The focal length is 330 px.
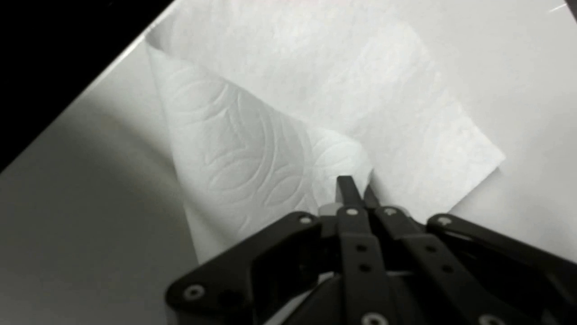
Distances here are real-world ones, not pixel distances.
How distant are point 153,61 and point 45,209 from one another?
0.088m

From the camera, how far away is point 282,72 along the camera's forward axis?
0.584 feet

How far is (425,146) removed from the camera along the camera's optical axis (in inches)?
8.19

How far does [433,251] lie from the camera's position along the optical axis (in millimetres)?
97

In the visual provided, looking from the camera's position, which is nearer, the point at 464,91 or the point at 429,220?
the point at 429,220

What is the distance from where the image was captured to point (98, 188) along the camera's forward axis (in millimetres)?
165

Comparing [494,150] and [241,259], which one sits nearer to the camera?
[241,259]

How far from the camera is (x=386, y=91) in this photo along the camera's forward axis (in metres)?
0.195

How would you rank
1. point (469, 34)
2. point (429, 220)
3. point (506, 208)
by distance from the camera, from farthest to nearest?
point (506, 208) → point (469, 34) → point (429, 220)

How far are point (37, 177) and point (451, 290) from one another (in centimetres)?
17.9

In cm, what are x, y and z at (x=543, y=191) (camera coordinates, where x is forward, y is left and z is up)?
(24.3, -18.6, -2.0)

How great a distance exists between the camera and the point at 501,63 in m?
0.213

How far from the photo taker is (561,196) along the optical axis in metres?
0.249

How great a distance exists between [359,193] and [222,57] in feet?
0.318

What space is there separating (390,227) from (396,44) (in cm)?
12.1

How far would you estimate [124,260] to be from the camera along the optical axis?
17.3 centimetres

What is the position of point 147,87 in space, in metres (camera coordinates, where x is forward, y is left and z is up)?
(0.163, 0.071, 0.037)

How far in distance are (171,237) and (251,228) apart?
4.3cm

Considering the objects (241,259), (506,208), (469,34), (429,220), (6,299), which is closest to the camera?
(241,259)

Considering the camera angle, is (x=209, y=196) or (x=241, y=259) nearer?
(x=241, y=259)

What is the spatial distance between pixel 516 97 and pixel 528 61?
0.024 metres

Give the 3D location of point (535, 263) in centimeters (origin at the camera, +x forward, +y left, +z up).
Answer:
(9.7, -7.2, -2.9)

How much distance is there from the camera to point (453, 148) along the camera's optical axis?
0.214m
